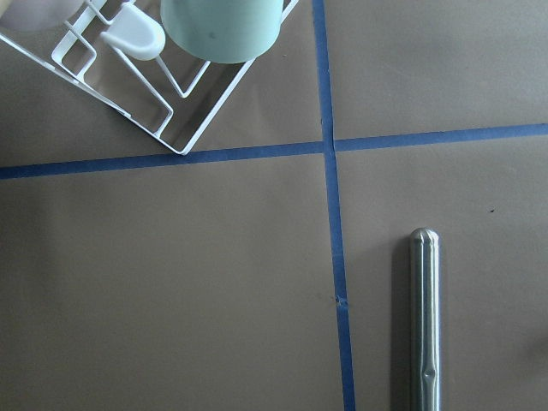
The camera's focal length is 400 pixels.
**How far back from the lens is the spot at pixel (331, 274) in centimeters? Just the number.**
33.7

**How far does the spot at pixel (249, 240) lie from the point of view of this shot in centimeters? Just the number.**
33.4

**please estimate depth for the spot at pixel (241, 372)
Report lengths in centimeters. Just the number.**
33.8

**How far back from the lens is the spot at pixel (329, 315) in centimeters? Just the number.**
33.8

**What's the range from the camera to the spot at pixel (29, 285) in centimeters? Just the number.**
33.0

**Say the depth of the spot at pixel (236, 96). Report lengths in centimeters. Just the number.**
33.0

